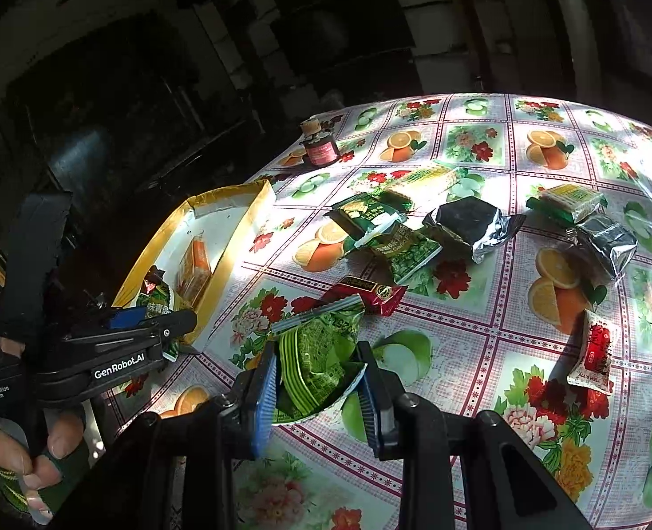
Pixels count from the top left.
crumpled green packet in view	yes
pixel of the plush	not visible
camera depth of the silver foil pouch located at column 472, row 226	0.21 meters
